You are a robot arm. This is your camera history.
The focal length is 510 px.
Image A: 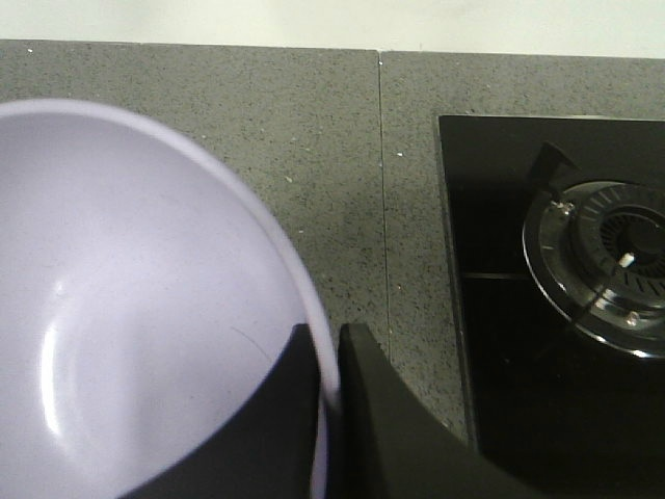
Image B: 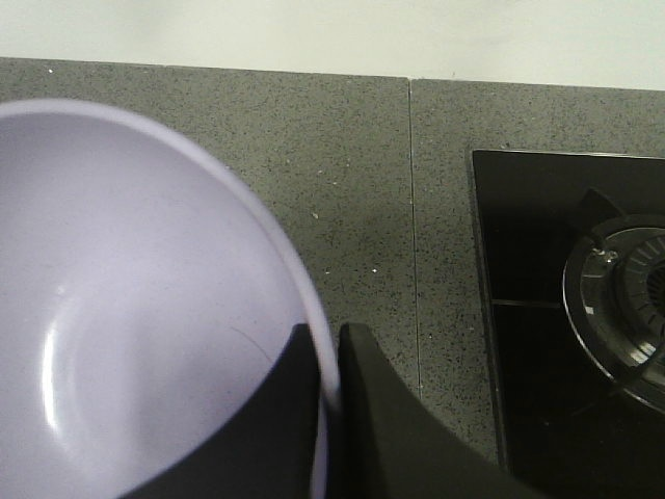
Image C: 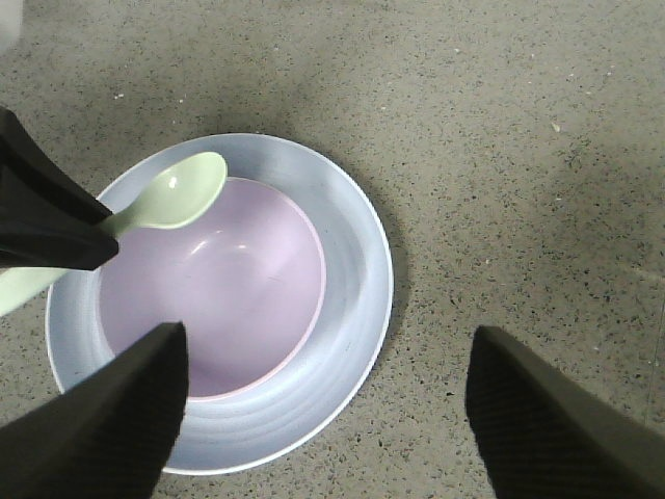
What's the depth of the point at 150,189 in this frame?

approximately 25.9 cm

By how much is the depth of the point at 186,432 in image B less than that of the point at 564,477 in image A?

19.7 cm

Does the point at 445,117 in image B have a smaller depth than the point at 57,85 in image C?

no

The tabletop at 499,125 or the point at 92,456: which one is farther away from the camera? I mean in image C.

the tabletop at 499,125

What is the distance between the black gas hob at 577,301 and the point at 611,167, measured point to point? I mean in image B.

approximately 16.5 cm

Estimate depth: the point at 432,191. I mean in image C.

approximately 37.9 cm

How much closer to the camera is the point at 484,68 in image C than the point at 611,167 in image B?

8.4 cm

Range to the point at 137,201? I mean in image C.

approximately 25.8 cm

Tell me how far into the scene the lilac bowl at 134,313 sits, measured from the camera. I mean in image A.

approximately 16.2 cm

